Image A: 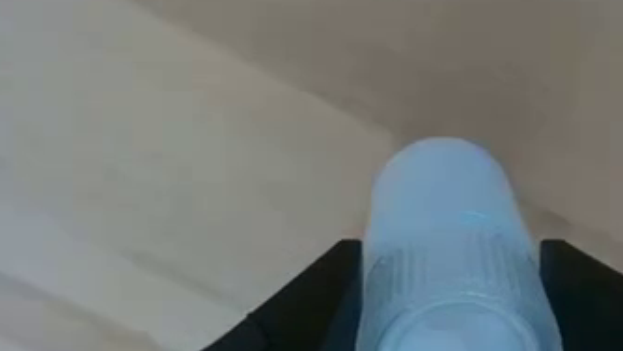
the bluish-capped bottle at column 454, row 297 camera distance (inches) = 3
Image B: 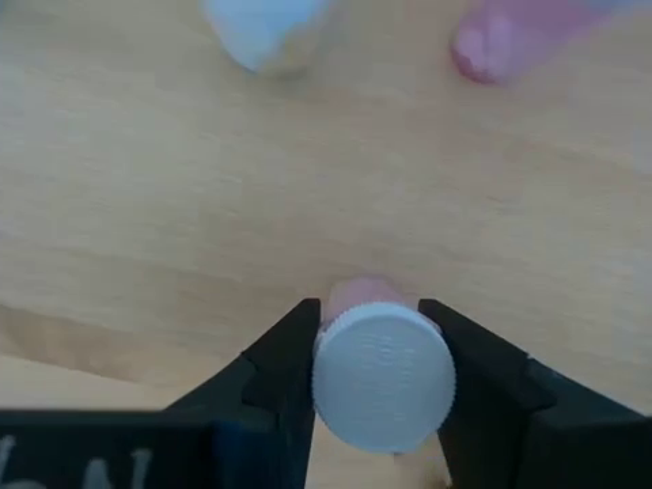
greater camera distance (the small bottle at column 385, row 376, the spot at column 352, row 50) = spot at column 352, row 50
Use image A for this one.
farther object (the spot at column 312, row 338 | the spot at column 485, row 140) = spot at column 485, row 140
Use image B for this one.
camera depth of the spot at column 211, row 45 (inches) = 5
